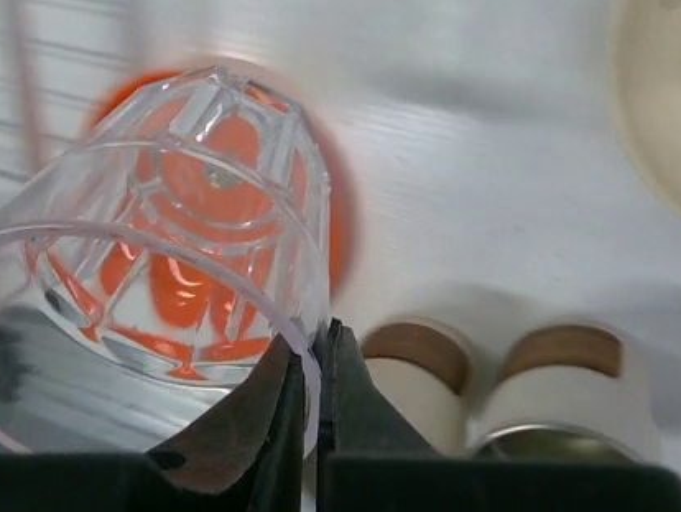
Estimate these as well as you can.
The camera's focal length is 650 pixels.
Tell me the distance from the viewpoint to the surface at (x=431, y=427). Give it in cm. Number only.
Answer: 26.4
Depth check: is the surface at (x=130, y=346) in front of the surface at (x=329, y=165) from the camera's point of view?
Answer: yes
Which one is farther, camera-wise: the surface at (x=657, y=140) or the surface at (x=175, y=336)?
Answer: surface at (x=657, y=140)
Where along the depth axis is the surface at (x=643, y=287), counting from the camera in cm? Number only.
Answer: 27.9
